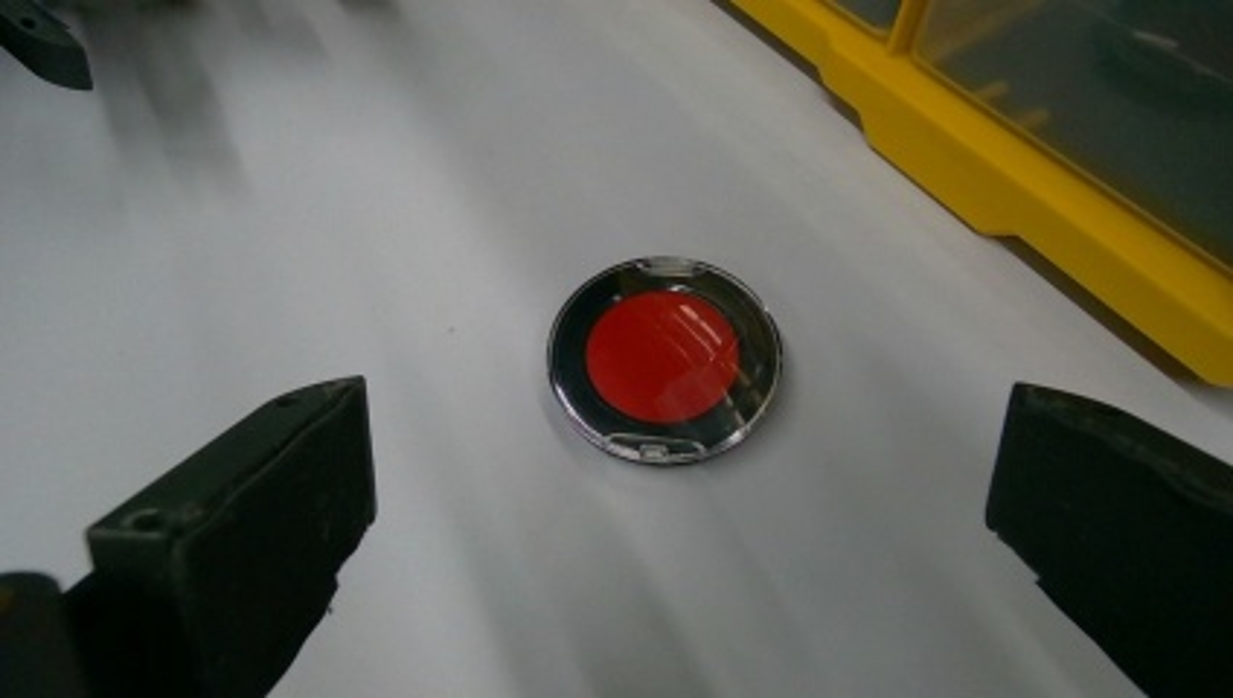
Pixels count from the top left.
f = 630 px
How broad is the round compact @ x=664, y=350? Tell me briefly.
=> Around 6.1 cm, I'd say.
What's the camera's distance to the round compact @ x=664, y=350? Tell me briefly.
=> It's about 17.1 cm away.
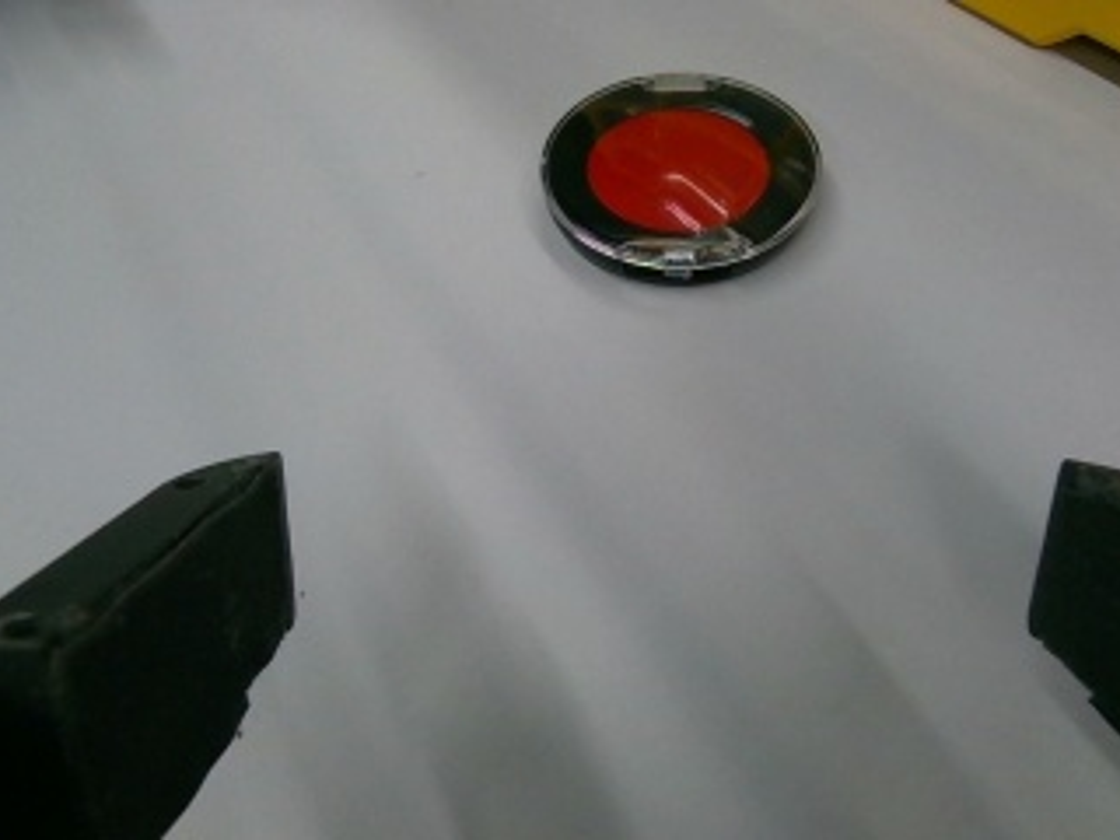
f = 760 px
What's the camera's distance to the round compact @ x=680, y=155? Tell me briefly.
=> It's about 17.3 cm away.
